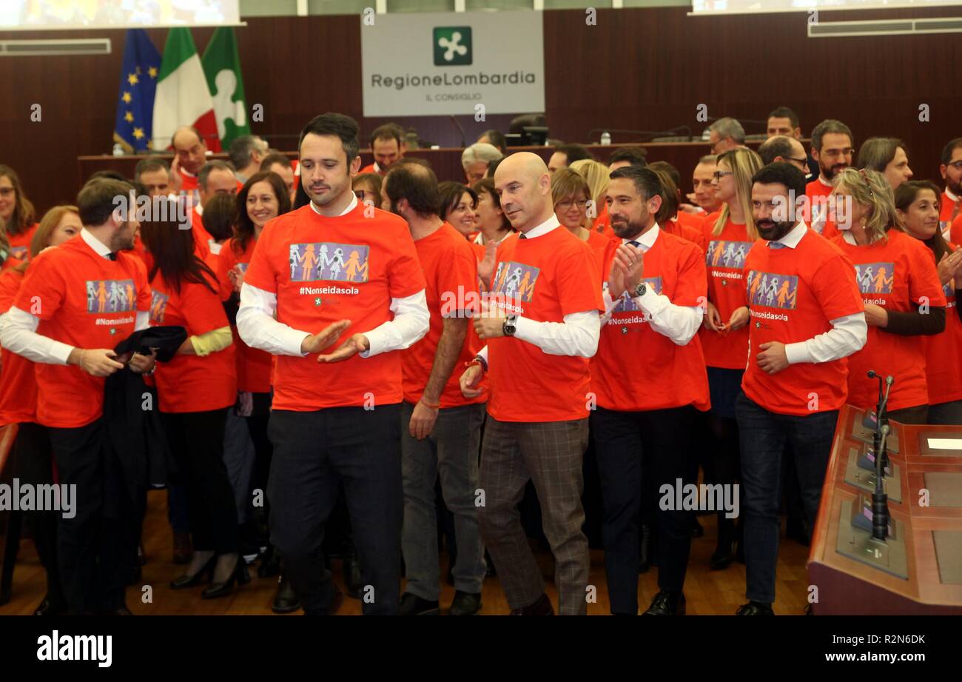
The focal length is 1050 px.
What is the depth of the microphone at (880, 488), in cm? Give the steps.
Edges: (881, 422), (880, 541)
Real span across the view ~ 25.8 cm
Apparent span = sqrt((881 - 880)**2 + (541 - 422)**2) = 119 px
Depth = focal length * real span / apparent span = 1050 * 25.8 / 119 = 227.6 cm
